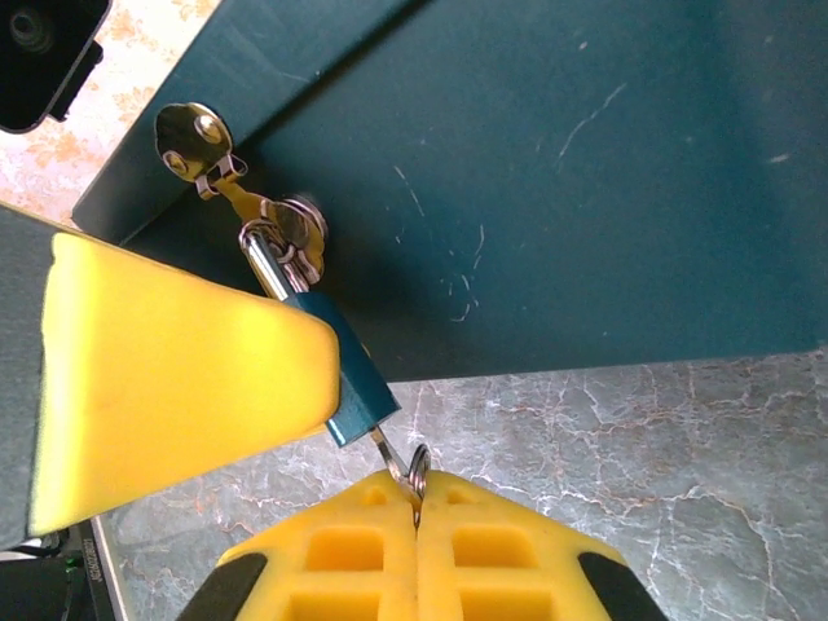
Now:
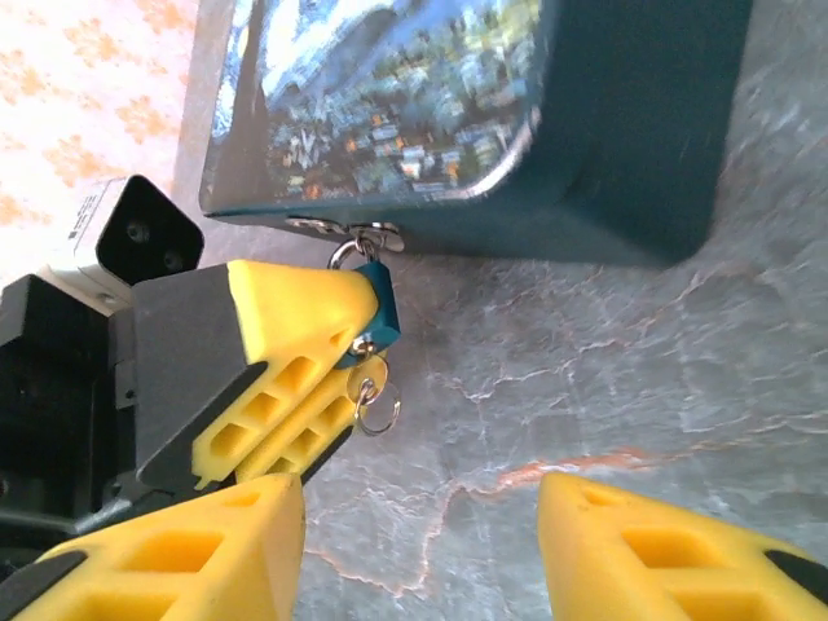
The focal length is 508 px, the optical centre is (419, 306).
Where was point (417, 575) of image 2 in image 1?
hidden
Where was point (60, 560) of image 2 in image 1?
on the gripper
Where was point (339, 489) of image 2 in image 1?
[291, 487]
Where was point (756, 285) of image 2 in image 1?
[745, 528]
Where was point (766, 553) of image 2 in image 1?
on the gripper
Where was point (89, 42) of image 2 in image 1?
out of view
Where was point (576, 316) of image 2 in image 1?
[571, 459]
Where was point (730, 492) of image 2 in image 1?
out of view
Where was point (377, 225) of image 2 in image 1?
moved
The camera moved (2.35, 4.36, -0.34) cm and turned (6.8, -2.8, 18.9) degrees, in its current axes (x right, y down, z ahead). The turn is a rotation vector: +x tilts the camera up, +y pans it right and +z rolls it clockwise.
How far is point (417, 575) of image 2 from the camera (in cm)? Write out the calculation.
Match in image 1: hidden, so can't triangulate
Estimated depth ≈ 19.1 cm
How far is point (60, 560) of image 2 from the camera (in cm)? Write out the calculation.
Match in image 1: it moves with the camera, so can't triangulate
Estimated depth ≈ 6.3 cm
